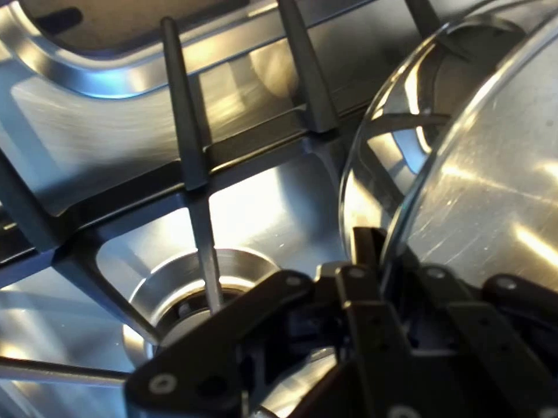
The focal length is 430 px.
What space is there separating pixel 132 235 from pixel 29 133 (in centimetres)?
8.8

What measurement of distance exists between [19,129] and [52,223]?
8.8 cm

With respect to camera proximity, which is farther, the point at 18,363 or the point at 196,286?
the point at 196,286

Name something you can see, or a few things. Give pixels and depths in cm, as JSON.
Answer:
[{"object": "grate", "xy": [120, 200], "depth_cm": 23.3}]

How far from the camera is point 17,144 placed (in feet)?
0.878

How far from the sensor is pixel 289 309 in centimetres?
11.0

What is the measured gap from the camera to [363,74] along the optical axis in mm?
298

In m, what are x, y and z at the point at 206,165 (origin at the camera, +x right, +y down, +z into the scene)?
(-0.037, -0.022, 0.220)

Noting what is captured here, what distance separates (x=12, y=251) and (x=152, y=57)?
13.5 cm

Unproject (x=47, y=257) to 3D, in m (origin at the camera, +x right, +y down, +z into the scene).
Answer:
(-0.122, 0.026, 0.231)

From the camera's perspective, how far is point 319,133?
0.236m

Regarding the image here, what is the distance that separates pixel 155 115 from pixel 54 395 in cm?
20.6

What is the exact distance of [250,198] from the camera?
0.304 m

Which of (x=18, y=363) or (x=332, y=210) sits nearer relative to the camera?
(x=18, y=363)

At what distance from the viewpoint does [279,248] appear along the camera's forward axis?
324mm

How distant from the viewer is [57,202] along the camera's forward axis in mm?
285

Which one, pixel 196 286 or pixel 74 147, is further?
pixel 196 286

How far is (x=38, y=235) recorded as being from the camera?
0.208 metres
